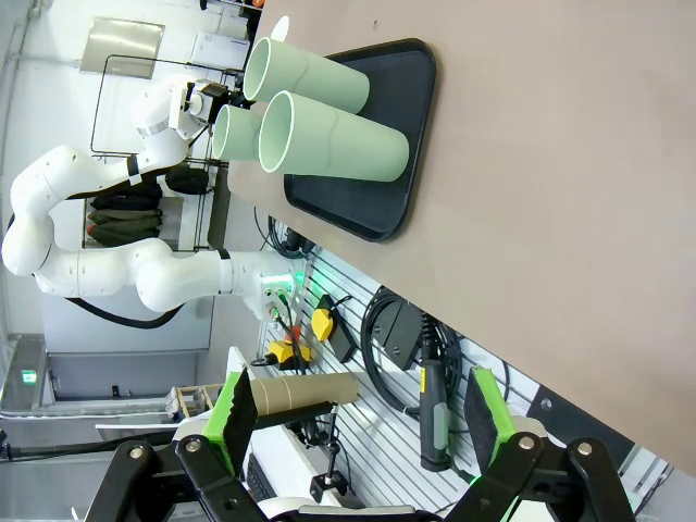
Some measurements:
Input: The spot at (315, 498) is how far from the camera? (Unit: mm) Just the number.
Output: 785
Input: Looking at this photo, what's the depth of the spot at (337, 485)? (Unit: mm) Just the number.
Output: 787
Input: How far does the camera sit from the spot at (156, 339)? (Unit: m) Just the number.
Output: 4.185
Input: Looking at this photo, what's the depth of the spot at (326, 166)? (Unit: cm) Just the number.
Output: 40.3
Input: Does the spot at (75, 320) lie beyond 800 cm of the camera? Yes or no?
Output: no
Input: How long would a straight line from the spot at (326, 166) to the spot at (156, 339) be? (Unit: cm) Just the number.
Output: 448.3
